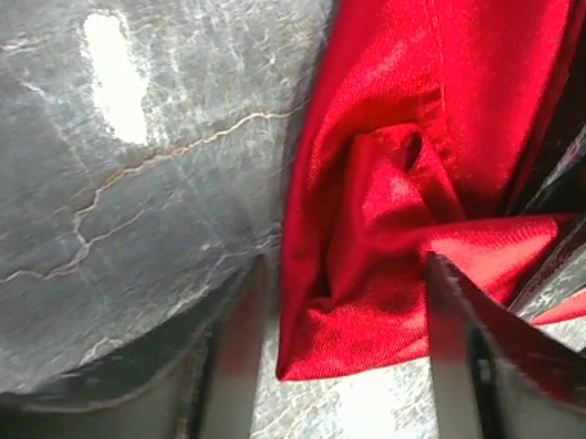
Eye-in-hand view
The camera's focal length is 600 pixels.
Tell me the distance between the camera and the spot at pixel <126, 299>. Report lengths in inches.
5.5 in
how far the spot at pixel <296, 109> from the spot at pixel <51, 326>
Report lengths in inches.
2.9 in
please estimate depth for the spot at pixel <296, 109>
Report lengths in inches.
6.0 in
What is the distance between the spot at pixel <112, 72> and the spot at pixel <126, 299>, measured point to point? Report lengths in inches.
2.0 in
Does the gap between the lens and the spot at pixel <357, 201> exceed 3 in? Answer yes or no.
Yes
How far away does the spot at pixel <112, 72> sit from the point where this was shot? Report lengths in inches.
4.9 in
